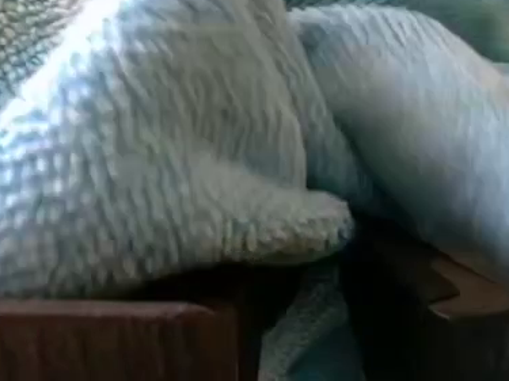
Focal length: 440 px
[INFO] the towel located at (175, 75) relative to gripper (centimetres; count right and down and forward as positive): -2.4, -4.2, -3.2
